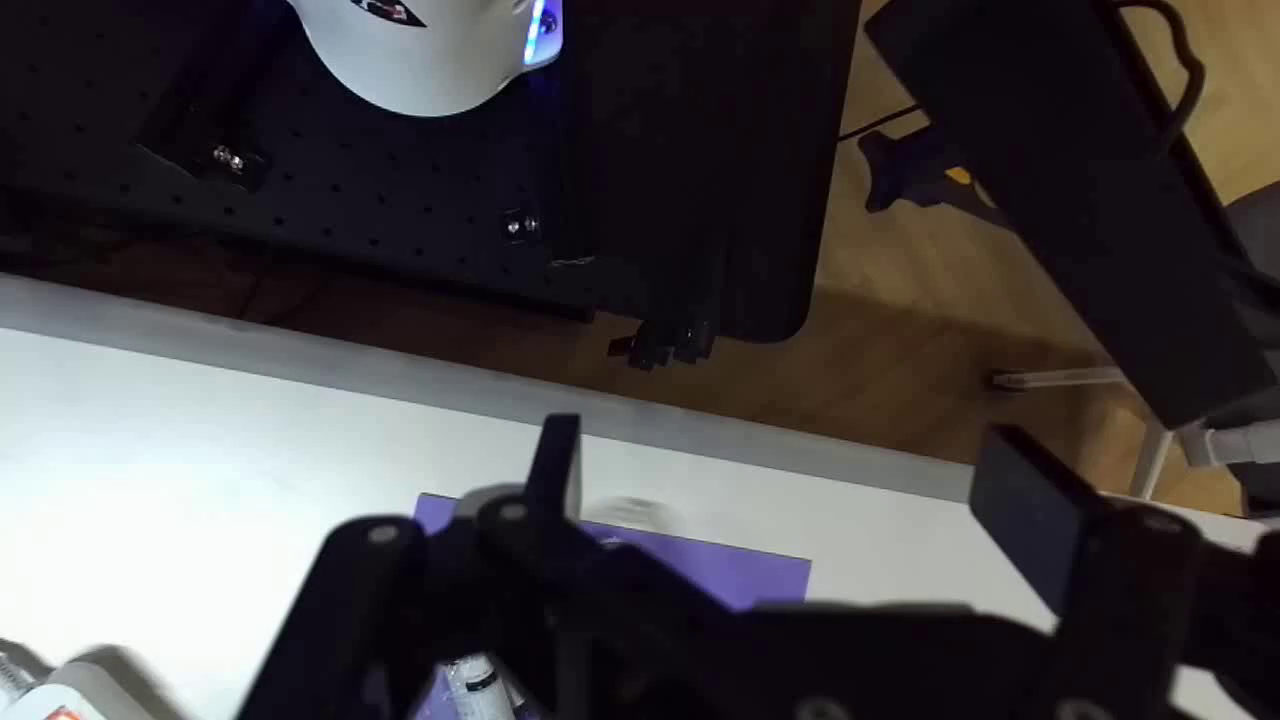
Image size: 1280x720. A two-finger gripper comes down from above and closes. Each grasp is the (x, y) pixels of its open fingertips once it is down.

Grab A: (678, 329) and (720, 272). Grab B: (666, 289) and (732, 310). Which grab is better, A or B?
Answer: B

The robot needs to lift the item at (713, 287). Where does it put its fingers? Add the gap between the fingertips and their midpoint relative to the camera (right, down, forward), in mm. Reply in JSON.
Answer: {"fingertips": [[672, 289], [727, 301]], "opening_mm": 48, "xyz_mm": [46, -55, 592]}

